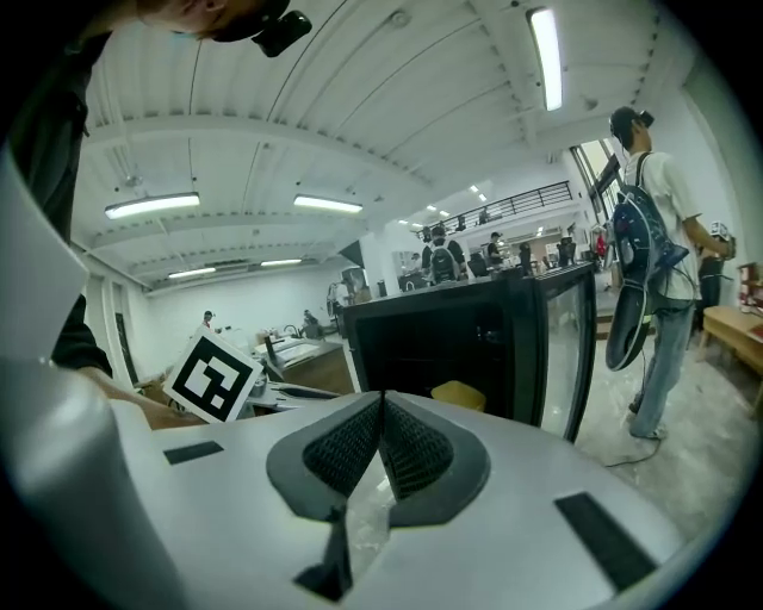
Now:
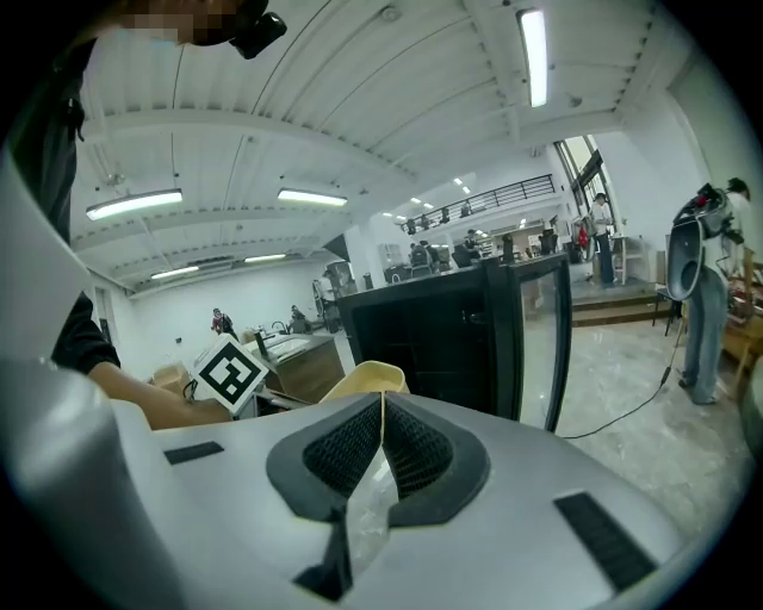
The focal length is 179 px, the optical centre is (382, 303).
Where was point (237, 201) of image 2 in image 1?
[254, 206]
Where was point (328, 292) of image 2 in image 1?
[343, 298]
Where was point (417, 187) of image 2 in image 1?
[433, 195]
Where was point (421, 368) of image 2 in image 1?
[432, 384]
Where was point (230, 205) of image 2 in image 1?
[247, 210]
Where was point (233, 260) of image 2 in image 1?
[249, 263]
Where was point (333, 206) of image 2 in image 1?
[348, 213]
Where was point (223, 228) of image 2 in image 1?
[240, 231]
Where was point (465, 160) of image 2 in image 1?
[481, 167]
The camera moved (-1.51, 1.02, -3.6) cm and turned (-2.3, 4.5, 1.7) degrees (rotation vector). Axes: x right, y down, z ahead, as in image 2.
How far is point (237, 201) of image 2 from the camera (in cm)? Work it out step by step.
Match in image 1: (254, 206)
Lens distortion: too large to triangulate
Depth by eye ≈ 218.2 cm
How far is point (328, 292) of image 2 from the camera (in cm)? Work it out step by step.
Match in image 1: (343, 298)
Lens distortion: small
With the camera's turn undone = (343, 298) rotated by (2.3, -4.5, -1.7) degrees = (328, 292)
Disparity in x = 328 − 328 = 0 px, too small to triangulate
Depth by eye ≈ 480.5 cm
